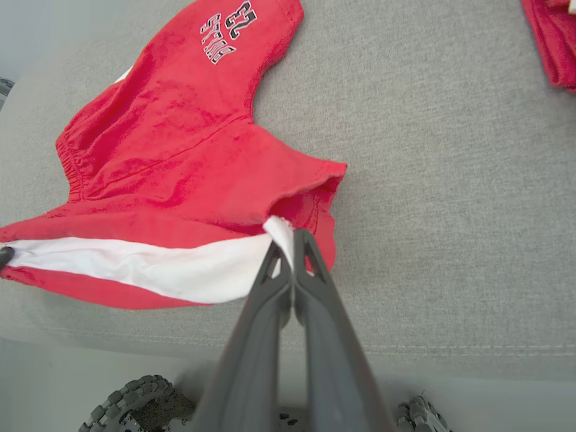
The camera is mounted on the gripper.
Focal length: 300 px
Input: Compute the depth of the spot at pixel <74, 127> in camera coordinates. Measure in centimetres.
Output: Looking through the camera, the spot at pixel <74, 127> is about 32.3 centimetres away.
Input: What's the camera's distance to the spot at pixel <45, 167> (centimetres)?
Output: The spot at pixel <45, 167> is at a depth of 37.9 centimetres.
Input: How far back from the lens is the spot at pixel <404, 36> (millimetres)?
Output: From the lens, the spot at pixel <404, 36> is about 224 millimetres away.
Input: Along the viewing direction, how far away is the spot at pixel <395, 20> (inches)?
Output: The spot at pixel <395, 20> appears at a camera distance of 9.1 inches.
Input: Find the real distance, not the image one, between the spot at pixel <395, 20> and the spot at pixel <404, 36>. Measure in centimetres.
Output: A straight line from the spot at pixel <395, 20> to the spot at pixel <404, 36> would be 1.9 centimetres long.
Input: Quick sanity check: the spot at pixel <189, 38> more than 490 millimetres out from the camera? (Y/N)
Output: N
